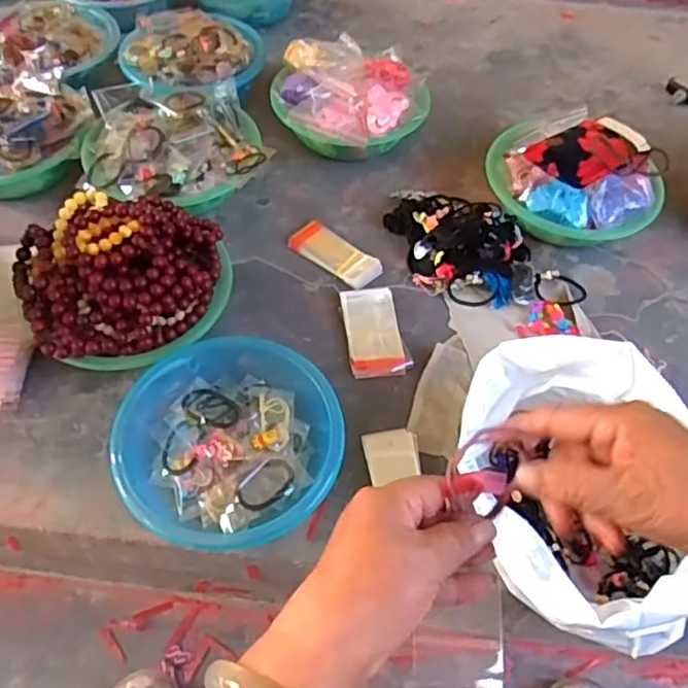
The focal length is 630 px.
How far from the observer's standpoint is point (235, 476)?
0.641 metres

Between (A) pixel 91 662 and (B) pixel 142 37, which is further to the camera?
(B) pixel 142 37

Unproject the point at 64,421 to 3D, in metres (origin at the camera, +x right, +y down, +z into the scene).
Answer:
(-0.316, 0.088, 0.711)

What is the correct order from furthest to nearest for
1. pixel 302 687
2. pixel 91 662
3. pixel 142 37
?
pixel 142 37
pixel 91 662
pixel 302 687

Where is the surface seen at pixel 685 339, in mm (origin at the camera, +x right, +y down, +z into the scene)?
(443, -6, 815)

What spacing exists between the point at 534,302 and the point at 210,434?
0.439 metres

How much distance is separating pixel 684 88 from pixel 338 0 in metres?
0.690

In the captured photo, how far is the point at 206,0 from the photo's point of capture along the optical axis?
1.152 meters

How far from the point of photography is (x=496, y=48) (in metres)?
1.203

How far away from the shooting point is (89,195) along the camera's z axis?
0.717 m

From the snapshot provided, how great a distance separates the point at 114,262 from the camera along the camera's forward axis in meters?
0.664

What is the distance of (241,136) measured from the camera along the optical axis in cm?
88.7

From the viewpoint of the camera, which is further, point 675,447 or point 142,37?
point 142,37

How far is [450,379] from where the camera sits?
0.758 metres

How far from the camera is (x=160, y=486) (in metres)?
0.641

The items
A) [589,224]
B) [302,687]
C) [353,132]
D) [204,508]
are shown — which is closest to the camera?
[302,687]

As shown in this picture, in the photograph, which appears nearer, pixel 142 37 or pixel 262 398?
pixel 262 398

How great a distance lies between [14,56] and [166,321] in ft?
1.795

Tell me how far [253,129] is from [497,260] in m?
0.399

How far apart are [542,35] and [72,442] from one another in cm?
113.3

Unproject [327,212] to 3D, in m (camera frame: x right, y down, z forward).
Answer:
(-0.025, -0.192, 0.916)

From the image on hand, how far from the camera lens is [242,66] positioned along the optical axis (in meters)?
0.986

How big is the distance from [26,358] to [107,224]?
0.606ft
